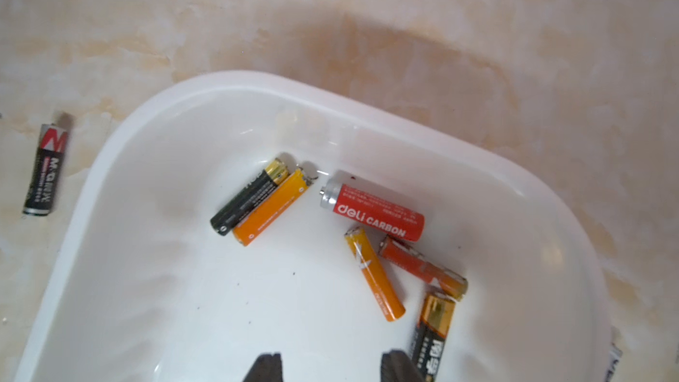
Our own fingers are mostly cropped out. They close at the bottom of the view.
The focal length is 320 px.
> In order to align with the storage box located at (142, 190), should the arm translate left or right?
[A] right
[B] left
B
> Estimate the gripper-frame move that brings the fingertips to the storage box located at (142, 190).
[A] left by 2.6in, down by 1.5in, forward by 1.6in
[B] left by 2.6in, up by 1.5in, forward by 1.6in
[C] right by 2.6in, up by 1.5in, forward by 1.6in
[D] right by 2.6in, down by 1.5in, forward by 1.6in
B
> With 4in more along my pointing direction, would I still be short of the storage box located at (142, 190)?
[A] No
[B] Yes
A
